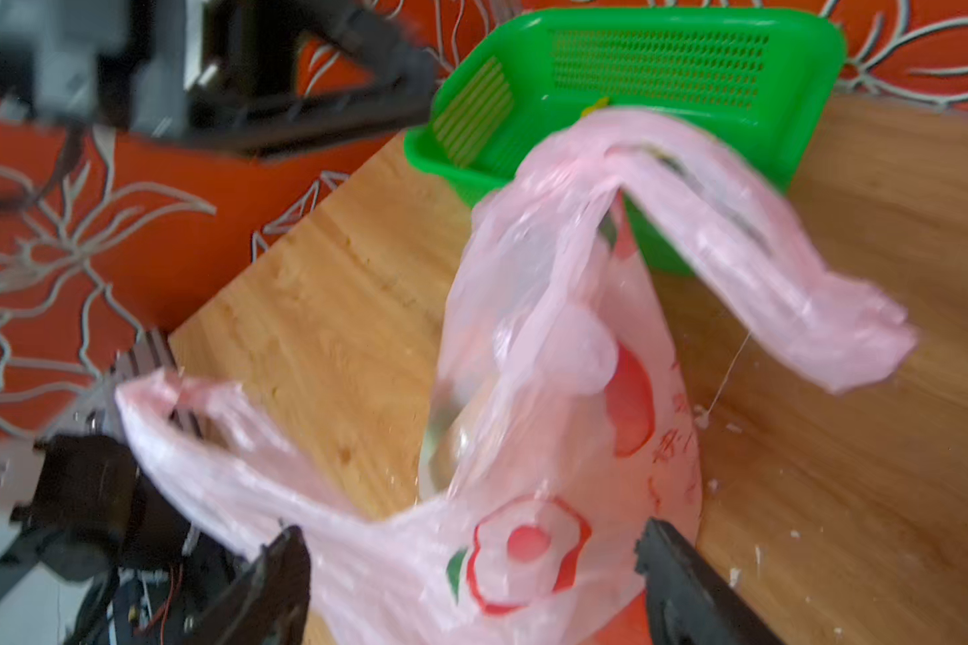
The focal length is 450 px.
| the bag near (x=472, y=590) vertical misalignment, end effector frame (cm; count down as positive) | 9.4 |
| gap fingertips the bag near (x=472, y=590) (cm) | 10.6 |
